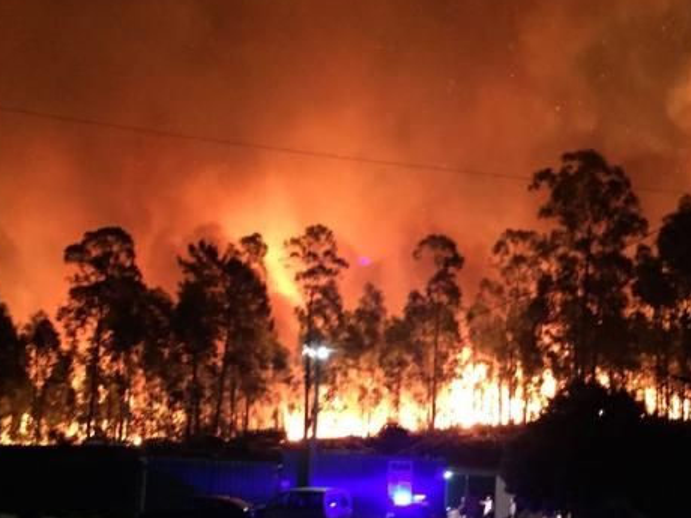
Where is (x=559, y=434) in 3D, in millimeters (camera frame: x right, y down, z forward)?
(6076, 4973, 34351)

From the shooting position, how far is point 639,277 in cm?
5447

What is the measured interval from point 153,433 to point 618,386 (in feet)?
150

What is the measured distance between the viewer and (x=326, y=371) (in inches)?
3091

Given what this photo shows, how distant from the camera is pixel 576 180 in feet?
173

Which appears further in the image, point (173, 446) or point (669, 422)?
point (173, 446)

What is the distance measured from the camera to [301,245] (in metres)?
69.8

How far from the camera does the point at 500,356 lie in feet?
225

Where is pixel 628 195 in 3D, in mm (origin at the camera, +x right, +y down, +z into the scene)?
(12206, -2720, 52851)

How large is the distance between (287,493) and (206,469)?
29.8 ft

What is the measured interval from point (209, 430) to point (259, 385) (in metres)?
4.22

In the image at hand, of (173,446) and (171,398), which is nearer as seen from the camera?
(173,446)

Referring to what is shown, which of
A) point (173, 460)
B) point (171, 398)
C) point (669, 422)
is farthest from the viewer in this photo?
point (171, 398)

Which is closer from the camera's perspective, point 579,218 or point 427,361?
point 579,218

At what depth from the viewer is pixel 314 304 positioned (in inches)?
2752

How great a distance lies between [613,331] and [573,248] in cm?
446

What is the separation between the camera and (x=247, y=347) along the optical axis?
2823 inches

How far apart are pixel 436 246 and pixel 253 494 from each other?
25.8 metres

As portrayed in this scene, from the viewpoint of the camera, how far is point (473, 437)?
72.1m

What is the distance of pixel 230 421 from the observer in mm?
77538

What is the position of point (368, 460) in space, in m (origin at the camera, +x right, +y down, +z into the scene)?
(0.97, 8.45, 51.10)

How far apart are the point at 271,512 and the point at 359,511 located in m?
10.7

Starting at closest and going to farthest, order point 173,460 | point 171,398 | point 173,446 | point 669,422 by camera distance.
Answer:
1. point 669,422
2. point 173,460
3. point 173,446
4. point 171,398
